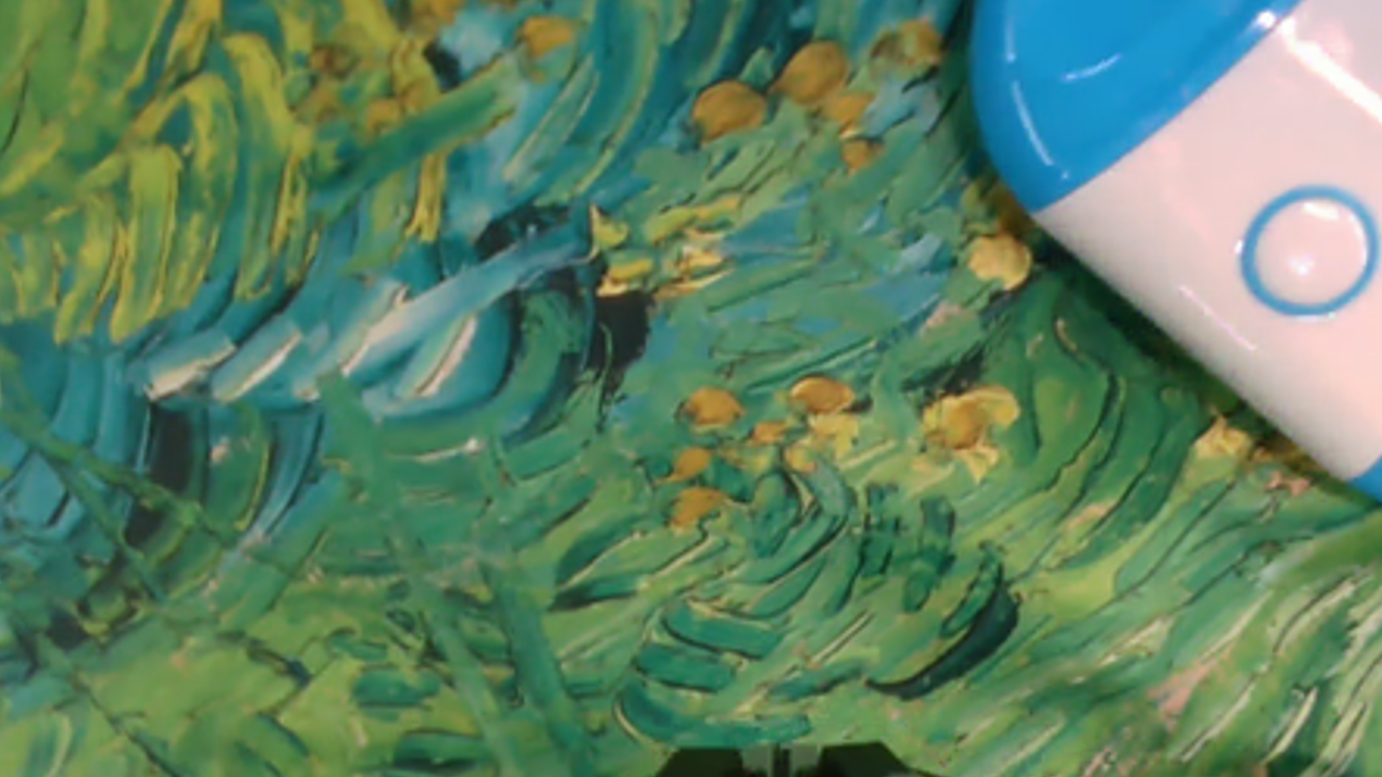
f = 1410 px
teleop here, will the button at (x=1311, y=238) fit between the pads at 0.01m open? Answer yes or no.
no

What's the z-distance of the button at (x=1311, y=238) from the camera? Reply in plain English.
0.289m or so.

